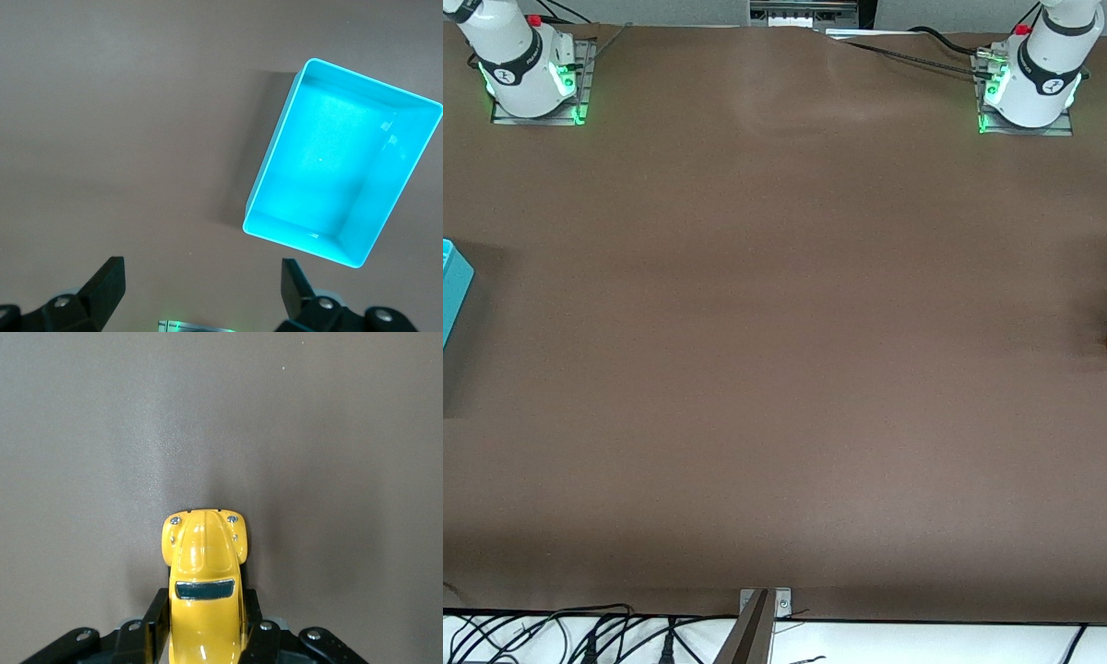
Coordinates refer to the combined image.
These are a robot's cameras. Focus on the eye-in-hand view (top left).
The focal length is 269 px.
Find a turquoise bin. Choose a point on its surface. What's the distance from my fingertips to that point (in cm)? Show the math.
Where the fingertips would meet: at (205, 264), depth ≈ 16.4 cm
Turquoise bin: at (333, 167), depth ≈ 56.2 cm
Forward = object depth - fingertip depth = 56.2 - 16.4 = 39.8 cm
Right of the fingertips ≈ 24.2 cm
Down from the fingertips ≈ -6.0 cm
Distance = sqrt(forward^2 + right^2 + down^2) = sqrt(39.8^2 + 24.2^2 + (-6.0)^2) = 47.0 cm
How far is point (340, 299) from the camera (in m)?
0.64
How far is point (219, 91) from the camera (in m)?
0.54
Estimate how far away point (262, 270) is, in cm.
62.8
